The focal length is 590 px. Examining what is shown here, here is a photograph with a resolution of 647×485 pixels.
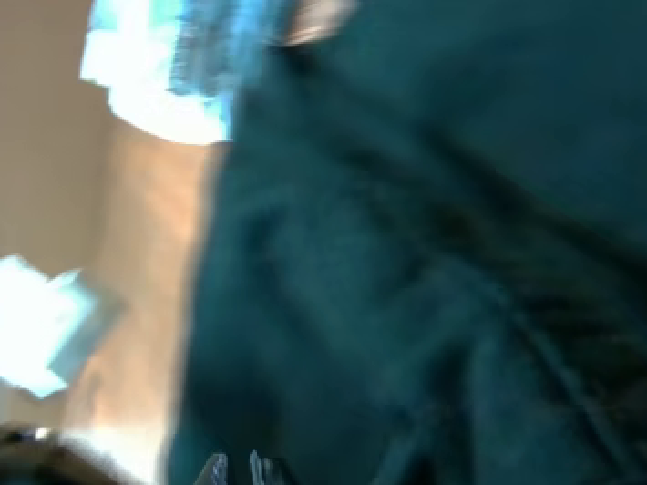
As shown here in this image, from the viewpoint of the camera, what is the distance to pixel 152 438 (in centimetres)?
41.4

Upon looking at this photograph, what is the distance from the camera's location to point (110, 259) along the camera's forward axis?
0.63 meters

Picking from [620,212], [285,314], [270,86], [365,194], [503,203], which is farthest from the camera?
[270,86]

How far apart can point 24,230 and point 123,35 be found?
453 millimetres

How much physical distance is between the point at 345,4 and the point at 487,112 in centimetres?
9.3

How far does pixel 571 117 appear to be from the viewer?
161 millimetres

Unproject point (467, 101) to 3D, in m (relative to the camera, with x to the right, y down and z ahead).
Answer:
(0.044, -0.044, 0.192)

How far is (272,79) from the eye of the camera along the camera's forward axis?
0.898 feet

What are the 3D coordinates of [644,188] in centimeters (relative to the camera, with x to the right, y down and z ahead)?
(7.1, -1.2, 14.2)

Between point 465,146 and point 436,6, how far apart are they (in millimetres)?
51

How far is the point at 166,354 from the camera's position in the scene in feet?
1.34

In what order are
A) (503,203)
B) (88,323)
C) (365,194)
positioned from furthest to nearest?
(365,194)
(88,323)
(503,203)

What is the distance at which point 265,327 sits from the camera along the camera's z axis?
24.6 cm

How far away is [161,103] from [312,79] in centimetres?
10.9

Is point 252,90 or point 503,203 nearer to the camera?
point 503,203

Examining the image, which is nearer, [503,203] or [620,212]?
[620,212]

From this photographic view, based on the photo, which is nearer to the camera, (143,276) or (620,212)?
(620,212)

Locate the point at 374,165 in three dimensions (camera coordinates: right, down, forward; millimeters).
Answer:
(18, -28, 220)

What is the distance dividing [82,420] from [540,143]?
64.9cm

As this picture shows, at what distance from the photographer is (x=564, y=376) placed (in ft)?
0.44

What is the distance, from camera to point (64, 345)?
0.621 ft

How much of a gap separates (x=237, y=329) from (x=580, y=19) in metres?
0.17

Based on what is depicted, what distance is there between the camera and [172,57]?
0.29 meters
